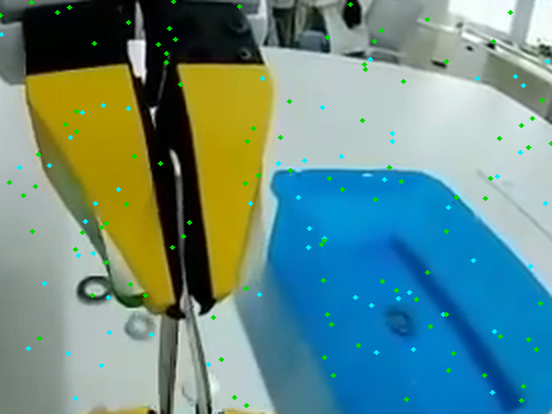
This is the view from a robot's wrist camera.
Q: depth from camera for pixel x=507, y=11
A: 181.0in
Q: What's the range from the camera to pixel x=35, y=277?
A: 7.5in
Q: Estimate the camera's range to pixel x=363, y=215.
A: 10.3in
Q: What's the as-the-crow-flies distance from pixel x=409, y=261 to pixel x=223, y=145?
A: 8.7in
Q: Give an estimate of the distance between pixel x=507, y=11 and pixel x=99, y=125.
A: 240.9in
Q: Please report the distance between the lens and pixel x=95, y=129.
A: 2.8in
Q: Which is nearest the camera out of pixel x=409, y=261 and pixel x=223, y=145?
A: Pixel x=223, y=145
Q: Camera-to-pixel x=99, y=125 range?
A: 2.8in
